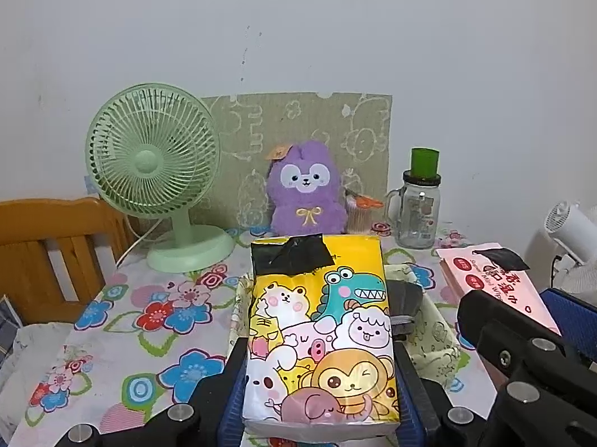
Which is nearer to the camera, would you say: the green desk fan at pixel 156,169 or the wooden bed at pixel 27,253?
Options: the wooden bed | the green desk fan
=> the green desk fan
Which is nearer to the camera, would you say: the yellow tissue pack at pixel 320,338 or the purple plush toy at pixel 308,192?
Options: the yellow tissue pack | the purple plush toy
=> the yellow tissue pack
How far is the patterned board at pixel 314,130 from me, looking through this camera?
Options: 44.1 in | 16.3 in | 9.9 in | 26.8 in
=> 26.8 in
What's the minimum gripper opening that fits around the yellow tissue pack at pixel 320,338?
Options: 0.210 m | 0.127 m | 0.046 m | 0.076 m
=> 0.046 m
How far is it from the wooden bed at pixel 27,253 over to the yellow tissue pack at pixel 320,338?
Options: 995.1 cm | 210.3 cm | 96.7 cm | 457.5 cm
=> 96.7 cm
